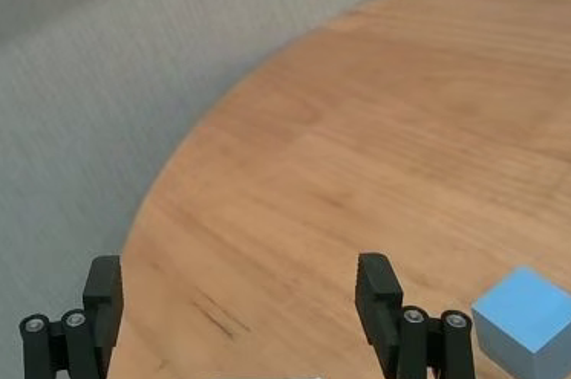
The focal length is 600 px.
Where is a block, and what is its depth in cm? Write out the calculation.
Position in the image: (533, 327)
Edge pixels: (502, 366), (563, 289)
Size in the image = √((563 - 502)² + (366 - 289)²) = 98 px
Real size ≈ 4.0 cm
Depth = focal length × real size / size in the image = 600 × 4.0 / 98 = 24.5 cm
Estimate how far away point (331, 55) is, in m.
0.51
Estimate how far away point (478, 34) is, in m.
0.46
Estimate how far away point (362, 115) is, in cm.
43.0
